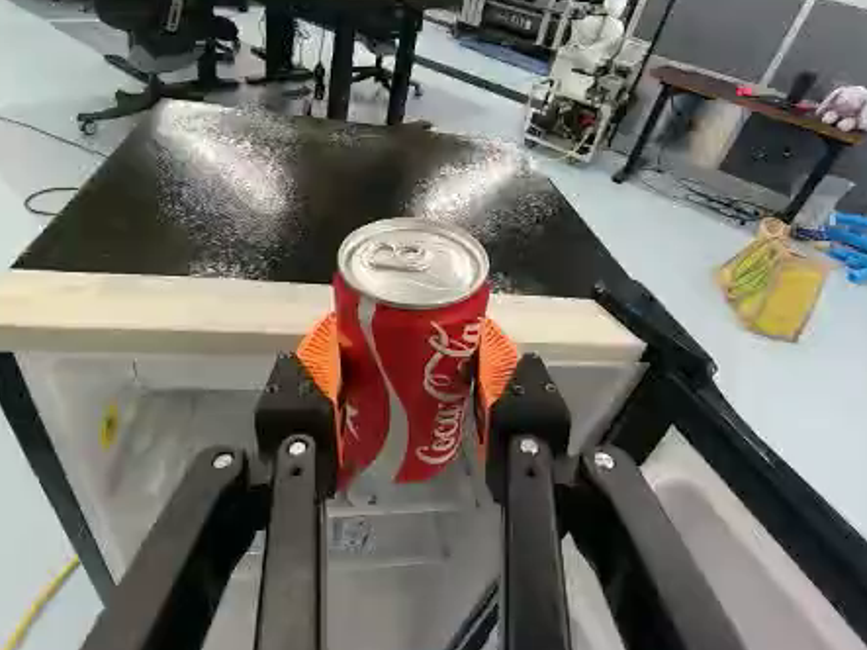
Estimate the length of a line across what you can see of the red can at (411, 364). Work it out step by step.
True size ~ 12.1 cm
Endpoints: (411, 220), (411, 480)
Apparent size = 480 - 220 = 260 px
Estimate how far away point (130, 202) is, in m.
0.386
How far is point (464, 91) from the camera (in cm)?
399.7
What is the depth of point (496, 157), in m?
0.608
